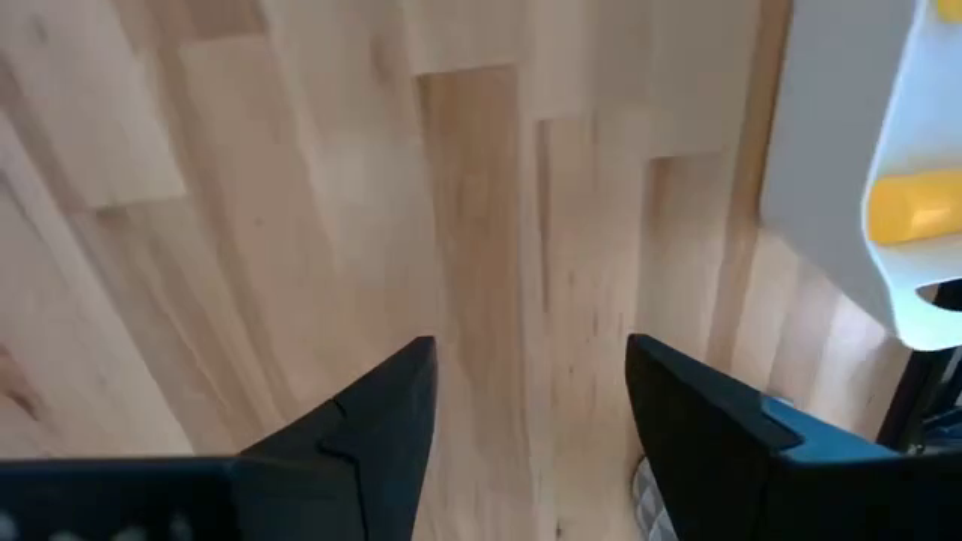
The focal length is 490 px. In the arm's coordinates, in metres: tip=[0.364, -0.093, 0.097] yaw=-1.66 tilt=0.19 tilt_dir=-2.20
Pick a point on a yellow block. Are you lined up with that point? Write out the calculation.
Yellow block: pixel (913, 200)
Going straight down, the gripper lands at: (476, 209)
Gap right in the picture: about 0.192 m
Gap up in the picture: about -0.001 m
Picture right, in the arm's axes = (cos(yaw), sin(yaw)) = (cos(-1.66), sin(-1.66)) = (-0.089, -0.996)
Picture up, in the arm's axes = (-sin(yaw), cos(yaw)) = (0.996, -0.089)
Move = gap right * picture right + gap up * picture up = 0.192 * (-0.089, -0.996) + (-0.001) * (0.996, -0.089) = (-0.018, -0.191) m
New position = tip + move = (0.364, -0.093) + (-0.018, -0.191) = (0.346, -0.284) m
Length of the move = sqrt((-0.018)^2 + (-0.191)^2) = 0.192 m
Lined up (within 0.02 m)? 0.192 >= 0.02, so no
